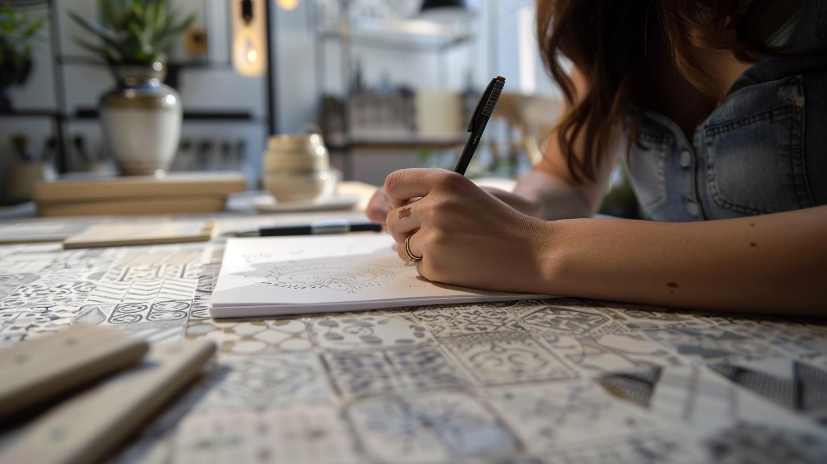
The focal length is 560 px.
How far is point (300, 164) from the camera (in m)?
1.045
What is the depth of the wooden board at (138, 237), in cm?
75.0
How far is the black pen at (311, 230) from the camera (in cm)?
74.4
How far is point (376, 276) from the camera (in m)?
0.462
